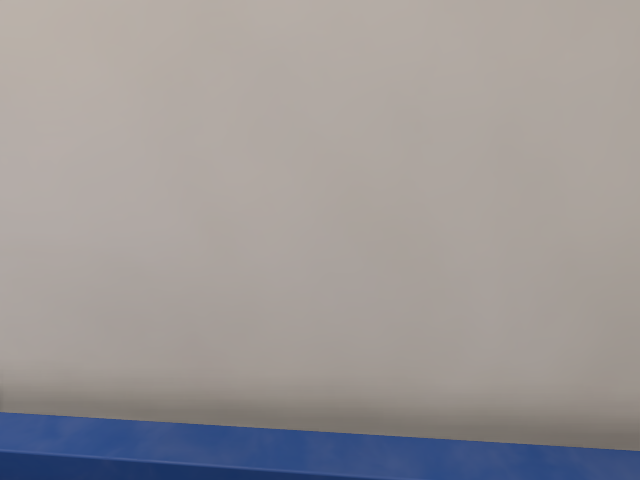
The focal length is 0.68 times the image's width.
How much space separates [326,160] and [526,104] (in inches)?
5.30

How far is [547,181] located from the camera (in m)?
0.30

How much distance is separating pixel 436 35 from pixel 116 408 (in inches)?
15.72

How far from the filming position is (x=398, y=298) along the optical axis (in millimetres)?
334

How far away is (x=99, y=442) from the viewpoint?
0.32 meters

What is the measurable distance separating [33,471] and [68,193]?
0.21m

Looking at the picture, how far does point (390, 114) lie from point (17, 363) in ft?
1.27

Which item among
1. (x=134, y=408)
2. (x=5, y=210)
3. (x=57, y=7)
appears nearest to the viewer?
(x=57, y=7)

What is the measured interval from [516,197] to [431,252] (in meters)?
0.07

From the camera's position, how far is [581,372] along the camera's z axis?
335 millimetres

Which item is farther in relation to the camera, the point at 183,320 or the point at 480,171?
the point at 183,320

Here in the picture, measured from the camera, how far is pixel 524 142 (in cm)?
29.0

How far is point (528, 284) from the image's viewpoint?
0.32 metres

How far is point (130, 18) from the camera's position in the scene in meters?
0.30

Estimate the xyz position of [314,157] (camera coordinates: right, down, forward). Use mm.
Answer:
(-4, -58, 309)

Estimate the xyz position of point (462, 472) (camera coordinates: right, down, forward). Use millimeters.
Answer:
(94, 153, 290)

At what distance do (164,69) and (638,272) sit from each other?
0.36 m

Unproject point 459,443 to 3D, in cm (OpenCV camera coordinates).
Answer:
(9.9, 14.5, 31.4)

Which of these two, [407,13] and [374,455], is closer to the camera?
[407,13]

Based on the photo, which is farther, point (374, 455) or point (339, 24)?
point (374, 455)

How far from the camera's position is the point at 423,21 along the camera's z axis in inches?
10.86

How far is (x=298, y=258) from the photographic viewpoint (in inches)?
13.14

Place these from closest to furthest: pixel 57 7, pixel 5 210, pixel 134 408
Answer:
pixel 57 7, pixel 5 210, pixel 134 408
